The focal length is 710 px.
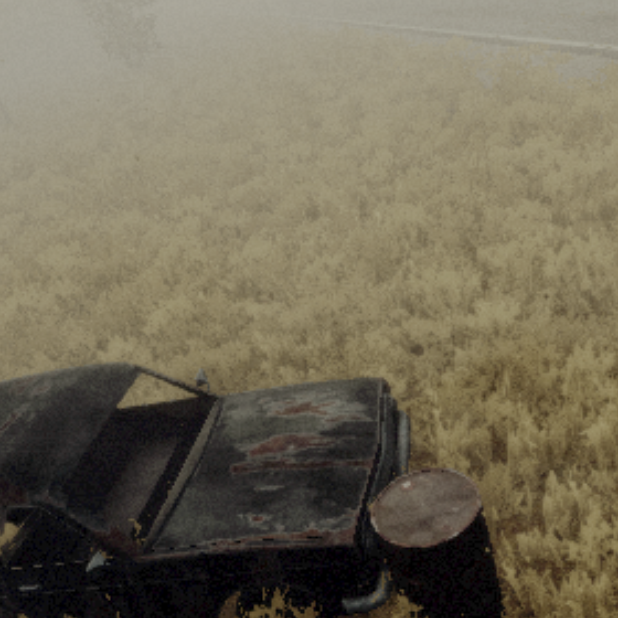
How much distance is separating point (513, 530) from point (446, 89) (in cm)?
1070

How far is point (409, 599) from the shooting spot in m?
3.57

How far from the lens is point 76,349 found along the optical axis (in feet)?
26.1

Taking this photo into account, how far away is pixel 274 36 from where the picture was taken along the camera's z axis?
100 ft

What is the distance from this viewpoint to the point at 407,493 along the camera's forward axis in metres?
3.67

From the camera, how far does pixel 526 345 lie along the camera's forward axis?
4.94 m

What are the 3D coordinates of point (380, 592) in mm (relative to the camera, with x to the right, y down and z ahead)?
(388, 1522, 3599)

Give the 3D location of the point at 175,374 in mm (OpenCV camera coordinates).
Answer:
(-1188, 635, 6654)

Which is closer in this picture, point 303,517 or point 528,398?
point 303,517

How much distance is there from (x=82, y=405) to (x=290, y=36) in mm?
27877

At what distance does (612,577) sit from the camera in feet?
11.8

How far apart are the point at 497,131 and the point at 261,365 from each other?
5.87 meters

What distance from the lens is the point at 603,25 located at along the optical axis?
1579 cm

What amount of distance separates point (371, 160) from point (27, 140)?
14693mm

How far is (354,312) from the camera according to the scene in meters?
6.89

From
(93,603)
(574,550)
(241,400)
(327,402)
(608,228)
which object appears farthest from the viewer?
(608,228)

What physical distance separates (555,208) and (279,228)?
12.3 feet

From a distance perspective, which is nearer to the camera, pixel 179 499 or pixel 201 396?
pixel 179 499

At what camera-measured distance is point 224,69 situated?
2528 centimetres

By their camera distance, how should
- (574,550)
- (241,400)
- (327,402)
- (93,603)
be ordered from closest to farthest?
(574,550) → (93,603) → (327,402) → (241,400)

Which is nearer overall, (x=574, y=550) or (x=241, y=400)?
(x=574, y=550)
